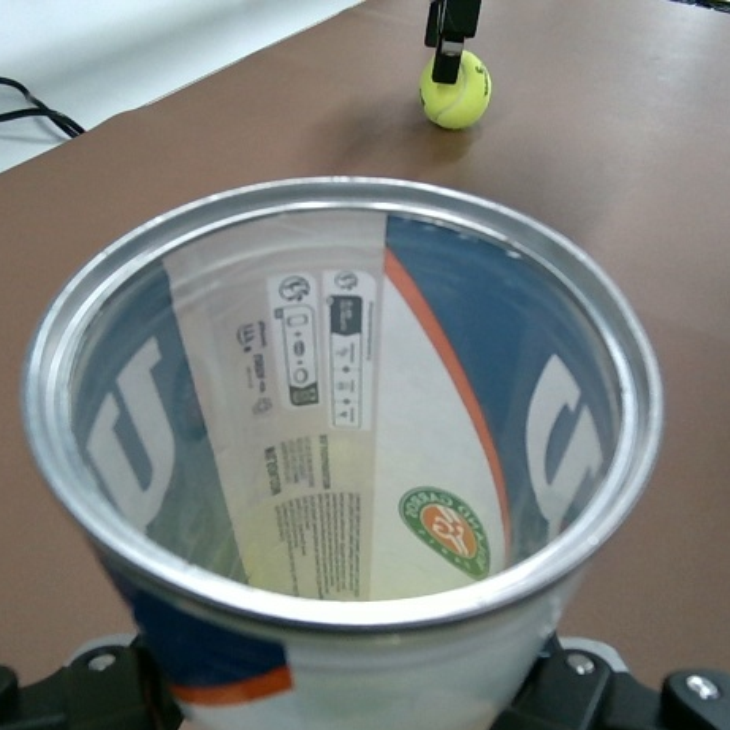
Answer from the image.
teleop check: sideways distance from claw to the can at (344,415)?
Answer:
left by 0.004 metres
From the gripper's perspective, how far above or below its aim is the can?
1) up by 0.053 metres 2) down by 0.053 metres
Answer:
1) up by 0.053 metres
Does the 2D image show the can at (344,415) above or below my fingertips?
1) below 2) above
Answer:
2) above
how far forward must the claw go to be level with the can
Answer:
0.012 metres
